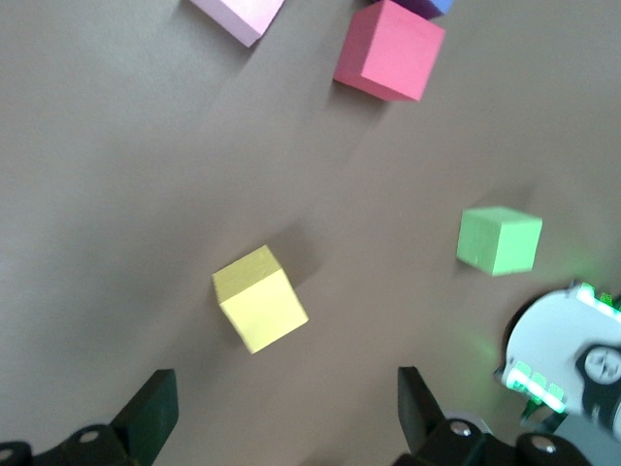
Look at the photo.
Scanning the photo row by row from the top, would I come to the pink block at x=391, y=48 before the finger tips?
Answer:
yes
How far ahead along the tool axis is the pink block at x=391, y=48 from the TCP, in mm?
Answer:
about 154mm
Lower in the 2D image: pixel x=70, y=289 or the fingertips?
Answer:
the fingertips
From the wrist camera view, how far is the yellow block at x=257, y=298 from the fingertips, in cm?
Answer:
about 16.4cm
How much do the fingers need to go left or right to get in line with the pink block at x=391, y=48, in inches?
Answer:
2.9in to the right
